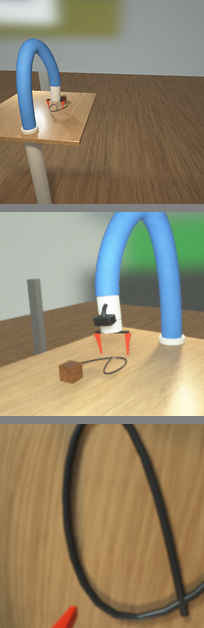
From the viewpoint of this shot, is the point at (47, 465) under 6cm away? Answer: no
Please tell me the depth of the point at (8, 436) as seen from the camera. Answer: 13.2cm
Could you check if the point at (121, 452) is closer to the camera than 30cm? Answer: yes
